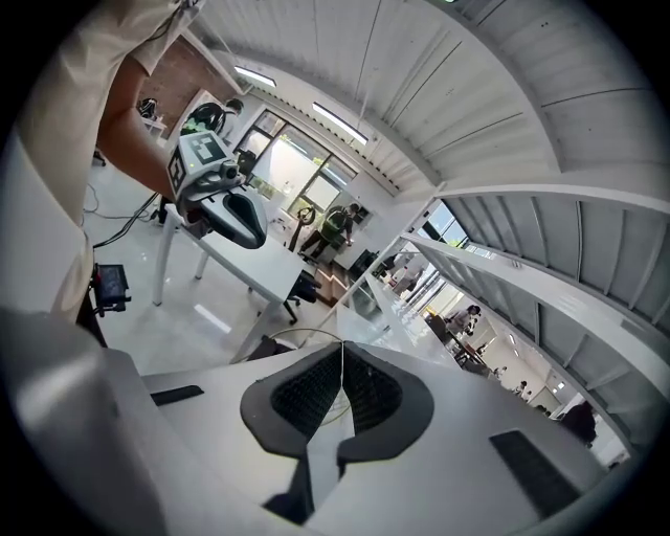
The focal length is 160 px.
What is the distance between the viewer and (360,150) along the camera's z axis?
350.3cm

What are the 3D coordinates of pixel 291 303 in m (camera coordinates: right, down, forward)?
(-0.677, 0.485, 2.016)

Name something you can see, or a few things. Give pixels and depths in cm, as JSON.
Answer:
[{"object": "table", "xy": [257, 263], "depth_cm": 77.3}]

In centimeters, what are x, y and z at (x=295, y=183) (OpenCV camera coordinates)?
(-135.9, -241.7, 418.5)

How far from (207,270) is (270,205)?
3.096 metres

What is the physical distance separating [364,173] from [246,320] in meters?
4.313

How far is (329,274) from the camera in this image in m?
3.585

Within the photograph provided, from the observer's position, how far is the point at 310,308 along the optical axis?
2214 mm

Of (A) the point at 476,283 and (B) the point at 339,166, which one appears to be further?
(B) the point at 339,166

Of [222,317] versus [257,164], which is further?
[257,164]

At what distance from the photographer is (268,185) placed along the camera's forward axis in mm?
4122

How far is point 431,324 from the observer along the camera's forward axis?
2149 millimetres

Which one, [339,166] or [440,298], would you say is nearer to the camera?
[339,166]

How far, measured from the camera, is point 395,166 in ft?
10.264

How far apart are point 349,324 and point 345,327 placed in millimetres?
70

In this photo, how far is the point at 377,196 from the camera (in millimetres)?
4104

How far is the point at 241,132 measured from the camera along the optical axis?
3.393 m

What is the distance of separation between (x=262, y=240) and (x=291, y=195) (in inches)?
186.69
